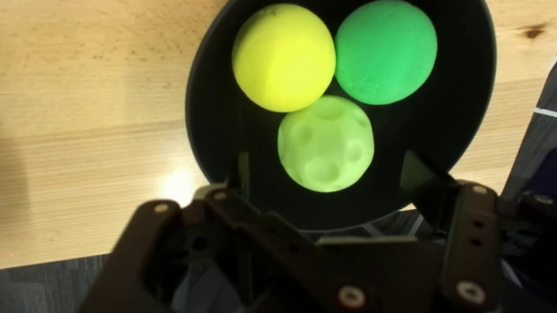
Operator: which of the surface at <239, 121> and the emerald ball at <386, 52> does the camera see from farther away
Robot: The surface at <239, 121> sits farther back.
Operator: which of the surface at <223, 102> and the yellow ball at <284, 58> does the camera see from farther away
Robot: The surface at <223, 102> sits farther back.
Operator: which of the surface at <535, 132> and the dimpled ball at <326, 146> does the camera see from farther away
Robot: The surface at <535, 132> sits farther back.
